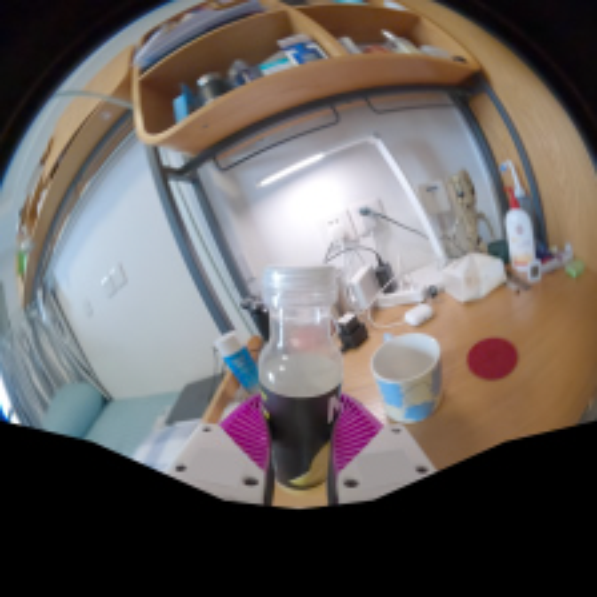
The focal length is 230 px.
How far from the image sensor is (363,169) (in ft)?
1.70

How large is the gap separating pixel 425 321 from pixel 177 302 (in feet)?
2.39

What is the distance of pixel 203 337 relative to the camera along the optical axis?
2.449ft

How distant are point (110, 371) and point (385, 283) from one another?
1399 mm

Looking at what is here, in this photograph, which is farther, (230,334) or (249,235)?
(249,235)

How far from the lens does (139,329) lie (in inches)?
30.57

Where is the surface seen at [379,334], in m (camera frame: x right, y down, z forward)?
(0.158, 0.074, 0.439)

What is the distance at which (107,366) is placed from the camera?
907 mm

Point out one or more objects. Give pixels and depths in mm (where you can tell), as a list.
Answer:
- small red coaster (491, 355): 237 mm
- white paper cup (406, 377)
- clear bottle (297, 361)
- wooden shelf (294, 81)
- white table (494, 334): 267 mm

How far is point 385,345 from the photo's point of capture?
0.879 ft

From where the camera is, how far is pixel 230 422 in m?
0.10

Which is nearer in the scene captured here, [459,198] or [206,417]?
[206,417]

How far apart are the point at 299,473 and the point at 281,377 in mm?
75

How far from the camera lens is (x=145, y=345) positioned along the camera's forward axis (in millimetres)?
799

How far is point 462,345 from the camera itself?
0.965ft

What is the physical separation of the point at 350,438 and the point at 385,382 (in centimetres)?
14.0

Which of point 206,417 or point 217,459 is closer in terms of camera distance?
point 217,459

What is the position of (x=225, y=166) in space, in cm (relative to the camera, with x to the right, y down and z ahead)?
(-20.6, -35.9, 54.4)
